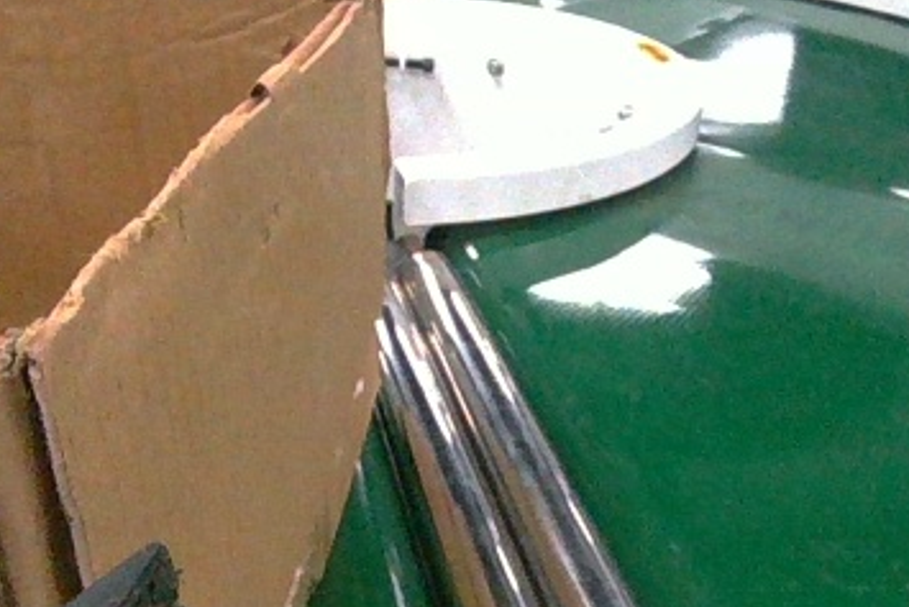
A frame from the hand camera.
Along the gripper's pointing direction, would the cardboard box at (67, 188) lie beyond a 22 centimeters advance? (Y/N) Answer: Y
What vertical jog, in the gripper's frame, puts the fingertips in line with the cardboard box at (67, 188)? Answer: down by 9.4 centimeters
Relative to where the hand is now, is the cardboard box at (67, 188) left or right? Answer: left
